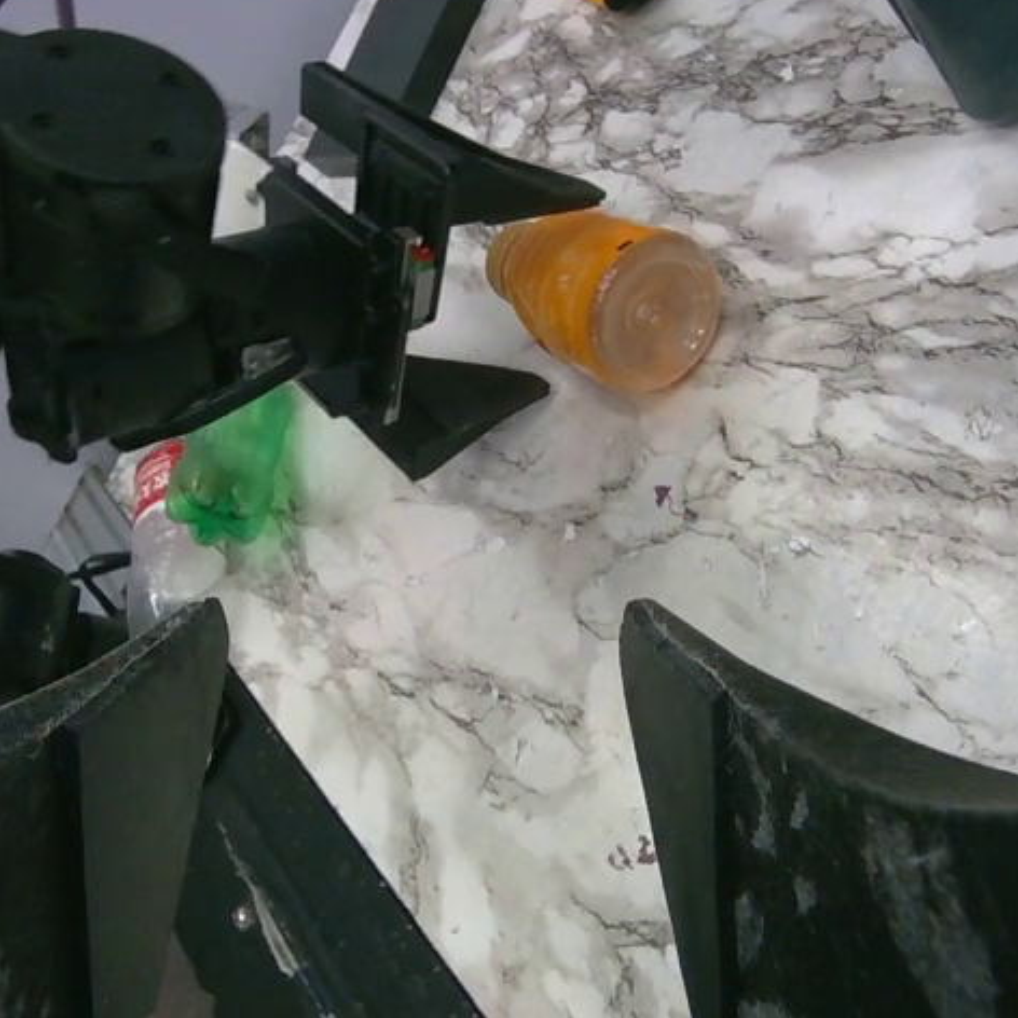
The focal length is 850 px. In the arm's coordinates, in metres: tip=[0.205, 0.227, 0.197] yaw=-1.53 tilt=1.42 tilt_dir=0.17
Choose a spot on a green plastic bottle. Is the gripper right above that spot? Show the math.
Green plastic bottle: at (227, 486)
Going straight down, the gripper lands at: (818, 770)
Error right in the picture ≈ -0.281 m
Error up in the picture ≈ 0.195 m
Picture right, in the arm's axes = (cos(yaw), sin(yaw)) = (cos(-1.53), sin(-1.53)) = (0.041, -0.999)
Picture up, in the arm's axes = (-sin(yaw), cos(yaw)) = (0.999, 0.041)
Move = error right × picture right + error up × picture up = -0.281 × (0.041, -0.999) + 0.195 × (0.999, 0.041) = (0.183, 0.289) m
Goal = tip + move = (0.205, 0.227) + (0.183, 0.289) = (0.388, 0.516) m
Distance to move = √(0.183² + 0.289²) = 0.342 m
Lined up (within 0.02 m)? 0.342 ≥ 0.02, so no
